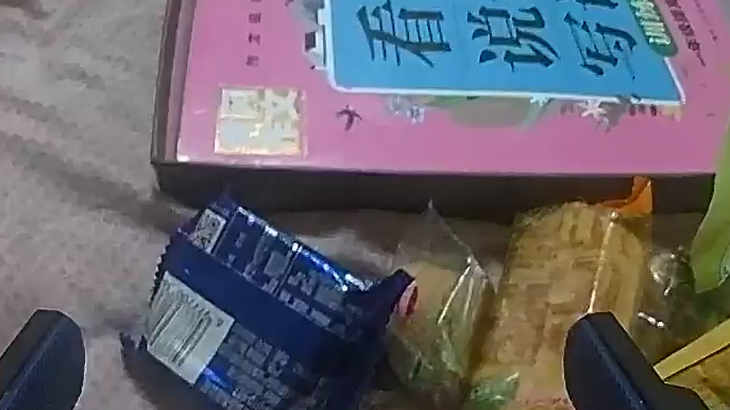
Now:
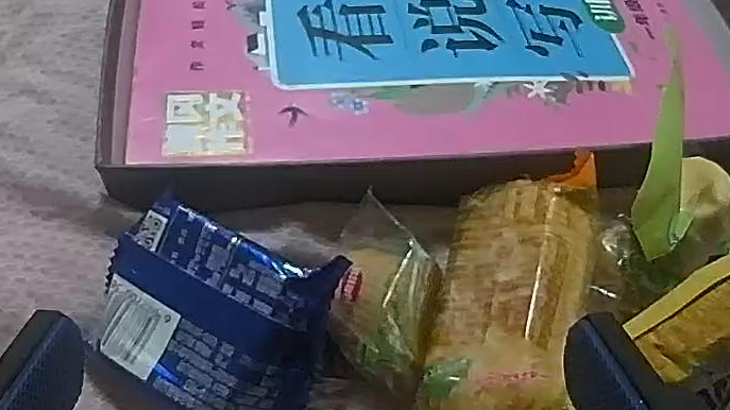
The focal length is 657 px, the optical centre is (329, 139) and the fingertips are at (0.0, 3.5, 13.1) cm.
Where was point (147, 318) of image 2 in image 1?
[198, 320]
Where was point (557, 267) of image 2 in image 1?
[610, 293]
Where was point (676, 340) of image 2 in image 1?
[722, 374]
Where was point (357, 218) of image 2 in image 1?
[414, 230]
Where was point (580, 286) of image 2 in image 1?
[630, 313]
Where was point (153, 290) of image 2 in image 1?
[207, 292]
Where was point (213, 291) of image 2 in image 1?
[269, 298]
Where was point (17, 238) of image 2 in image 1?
[61, 227]
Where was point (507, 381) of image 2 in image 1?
[555, 405]
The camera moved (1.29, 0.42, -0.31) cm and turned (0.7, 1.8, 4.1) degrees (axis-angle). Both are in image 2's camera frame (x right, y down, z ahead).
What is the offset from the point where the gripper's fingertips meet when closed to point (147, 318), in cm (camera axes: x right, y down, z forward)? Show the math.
Match in image 1: (198, 320)
Lens distortion: too large to triangulate
Depth ~ 17.2 cm
Right of the camera ~ -5.0 cm
Down from the camera ~ 4.9 cm
From the fingertips = (right, down, depth) - fingertips = (-5.0, 4.9, 17.2) - (0.0, 3.5, 13.1) = (-5.0, 1.4, 4.1) cm
Between the fingers? no
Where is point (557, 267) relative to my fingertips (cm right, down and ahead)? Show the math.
Match in image 1: (610, 293)
Lens distortion: too large to triangulate
Depth ~ 18.2 cm
Right of the camera ~ 6.7 cm
Down from the camera ~ 3.7 cm
From the fingertips = (right, down, depth) - fingertips = (6.7, 3.7, 18.2) - (0.0, 3.5, 13.1) = (6.7, 0.2, 5.1) cm
Between the fingers? no
